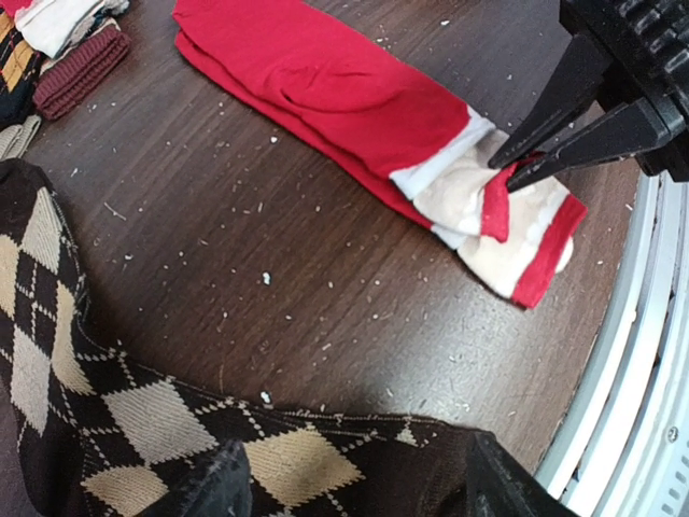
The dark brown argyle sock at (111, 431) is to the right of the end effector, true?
no

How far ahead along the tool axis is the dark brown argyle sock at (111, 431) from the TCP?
1.3 cm

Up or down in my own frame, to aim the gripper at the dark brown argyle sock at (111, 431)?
down

